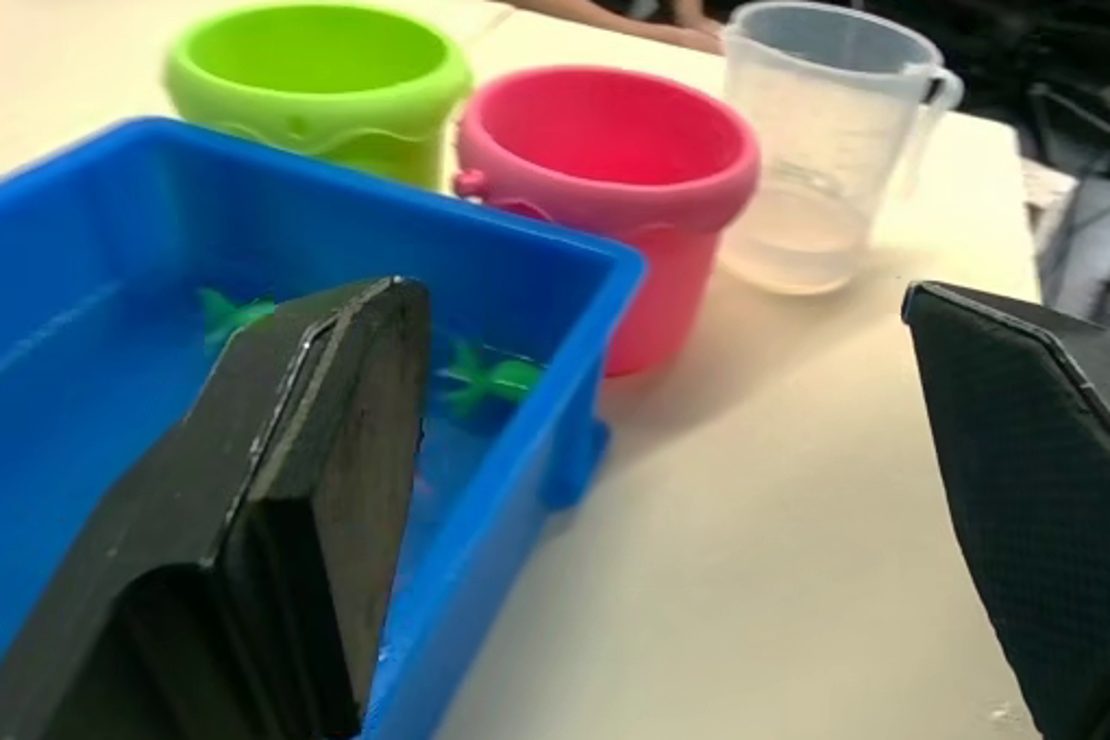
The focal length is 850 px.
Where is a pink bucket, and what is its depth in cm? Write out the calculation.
Position in the image: (634, 157)
Endpoints: (529, 72), (706, 284)
Apparent size = sqrt((706 - 529)**2 + (284 - 72)**2) = 276 px
True size ~ 11.7 cm
Distance = focal length * true size / apparent size = 850 * 11.7 / 276 = 36.0 cm
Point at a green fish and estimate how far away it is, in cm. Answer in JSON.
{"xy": [508, 379], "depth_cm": 30.6}
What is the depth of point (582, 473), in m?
0.282
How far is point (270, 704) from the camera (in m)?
0.062
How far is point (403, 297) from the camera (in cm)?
8.3
